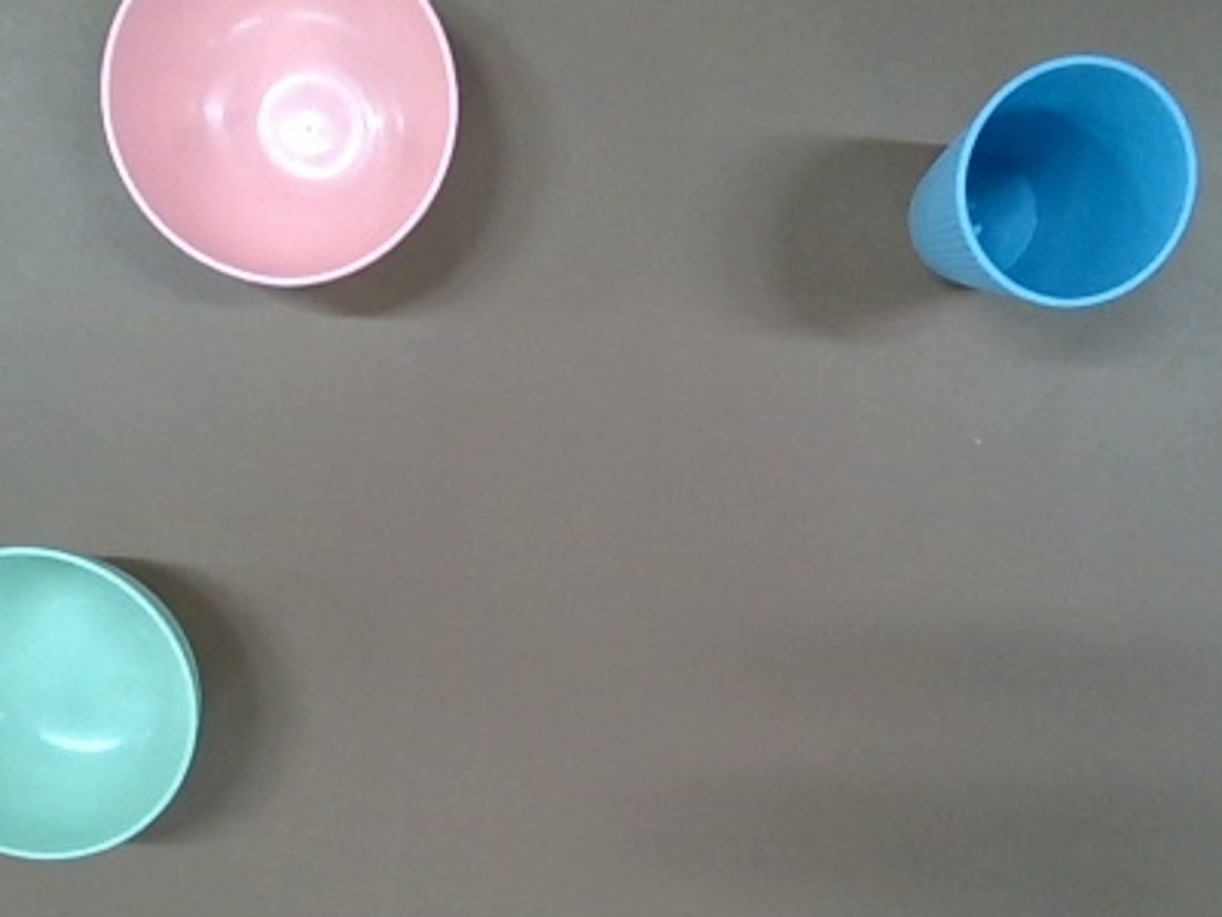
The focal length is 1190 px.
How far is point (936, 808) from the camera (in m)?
0.55
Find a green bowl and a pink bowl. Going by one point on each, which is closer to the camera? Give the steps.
Green bowl: pixel (35, 692), depth ≈ 53.8 cm
Pink bowl: pixel (279, 96), depth ≈ 48.2 cm
Comparison: 48.2 < 53.8
Closer to the camera: pink bowl
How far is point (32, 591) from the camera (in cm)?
51.7
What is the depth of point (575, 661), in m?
0.54
